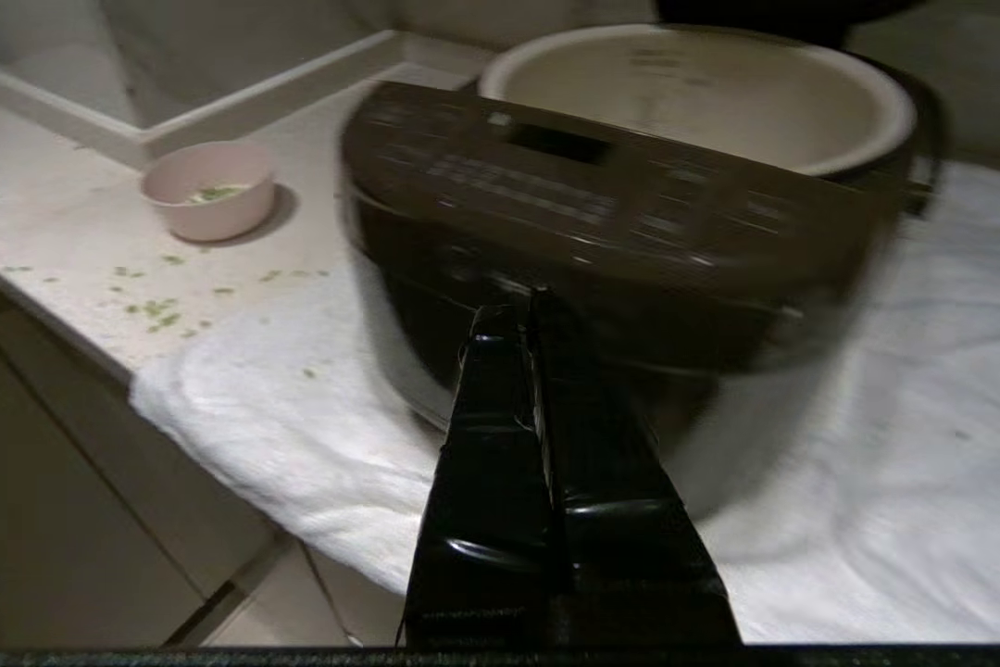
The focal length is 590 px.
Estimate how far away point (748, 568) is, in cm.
30.2
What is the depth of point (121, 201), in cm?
60.0
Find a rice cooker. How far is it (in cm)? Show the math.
Location: (660, 172)
Edges: (343, 134), (854, 314)
Apparent size = √((854 − 343)² + (314 − 134)²) = 542 px
True size ≈ 22.2 cm
Distance = focal length × true size ÷ apparent size = 590 × 22.2 ÷ 542 = 24.2 cm
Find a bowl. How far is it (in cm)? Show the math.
Location: (207, 186)
Edges: (143, 194), (274, 189)
Apparent size = √((274 − 143)² + (194 − 189)²) = 131 px
True size ≈ 12.3 cm
Distance = focal length × true size ÷ apparent size = 590 × 12.3 ÷ 131 = 55.4 cm
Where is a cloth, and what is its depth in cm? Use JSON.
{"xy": [894, 540], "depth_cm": 31.3}
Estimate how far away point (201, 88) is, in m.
0.651
